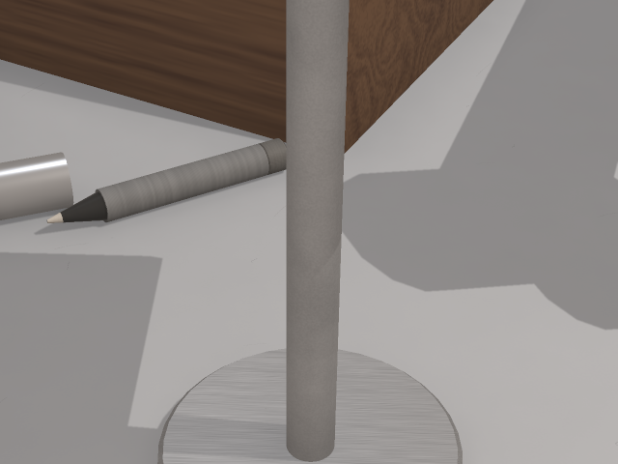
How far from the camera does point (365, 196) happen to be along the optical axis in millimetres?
601

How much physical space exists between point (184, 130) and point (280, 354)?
0.646ft

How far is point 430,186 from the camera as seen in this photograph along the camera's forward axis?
609mm

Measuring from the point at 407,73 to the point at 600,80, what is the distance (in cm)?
11.3

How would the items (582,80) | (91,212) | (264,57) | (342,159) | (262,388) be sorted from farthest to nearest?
1. (582,80)
2. (264,57)
3. (91,212)
4. (262,388)
5. (342,159)

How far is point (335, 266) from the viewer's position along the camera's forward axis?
0.397 metres

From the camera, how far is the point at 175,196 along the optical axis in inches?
23.07

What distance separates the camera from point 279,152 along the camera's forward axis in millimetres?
607

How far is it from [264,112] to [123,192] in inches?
3.96

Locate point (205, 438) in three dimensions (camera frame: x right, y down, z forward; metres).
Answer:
(-0.039, 0.077, 0.454)

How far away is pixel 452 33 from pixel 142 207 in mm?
250

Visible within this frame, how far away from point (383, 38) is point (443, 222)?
11.3cm

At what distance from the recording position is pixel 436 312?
528 millimetres

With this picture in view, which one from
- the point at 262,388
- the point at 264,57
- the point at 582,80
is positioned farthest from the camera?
the point at 582,80

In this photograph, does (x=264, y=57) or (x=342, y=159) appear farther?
(x=264, y=57)

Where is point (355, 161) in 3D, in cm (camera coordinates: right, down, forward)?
(2.4, -3.6, 62.7)

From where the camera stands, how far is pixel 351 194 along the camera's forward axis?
60.2 cm

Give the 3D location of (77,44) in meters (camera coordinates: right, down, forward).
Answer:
(-0.129, -0.104, 0.677)

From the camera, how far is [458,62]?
71.7 centimetres

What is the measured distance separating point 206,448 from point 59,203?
17.7 cm

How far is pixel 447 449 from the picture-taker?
0.451 metres

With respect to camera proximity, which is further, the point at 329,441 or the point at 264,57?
the point at 264,57

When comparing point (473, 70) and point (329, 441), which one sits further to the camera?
point (473, 70)
